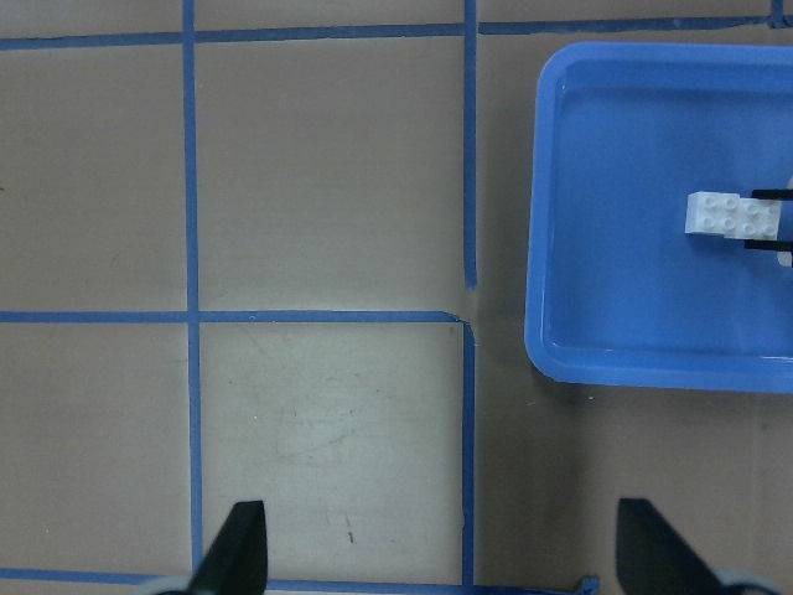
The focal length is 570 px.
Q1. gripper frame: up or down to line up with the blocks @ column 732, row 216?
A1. You'd move up.

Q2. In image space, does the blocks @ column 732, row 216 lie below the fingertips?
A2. No.

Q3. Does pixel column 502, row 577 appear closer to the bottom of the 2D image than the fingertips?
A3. Yes.

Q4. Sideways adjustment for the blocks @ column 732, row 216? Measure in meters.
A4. That's 0.247 meters to the right.

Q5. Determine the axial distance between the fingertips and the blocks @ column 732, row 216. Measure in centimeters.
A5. Roughly 30.5 centimeters.

